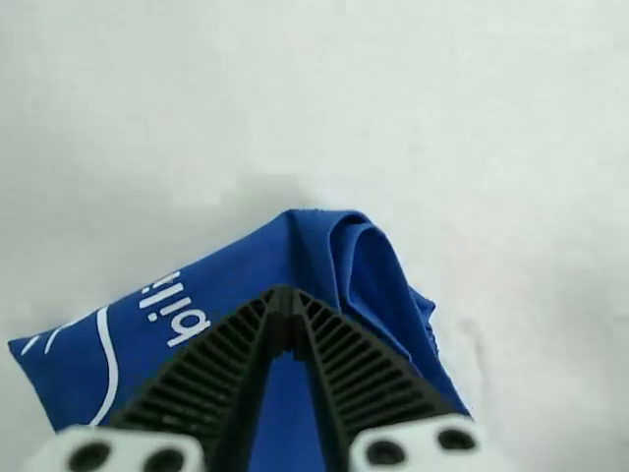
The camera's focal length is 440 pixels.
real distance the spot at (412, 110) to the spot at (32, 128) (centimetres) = 15.7
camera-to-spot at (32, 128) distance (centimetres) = 18.5
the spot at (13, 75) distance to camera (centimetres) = 18.2
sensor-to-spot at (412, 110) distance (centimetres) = 17.9
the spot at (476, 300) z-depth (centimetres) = 19.3
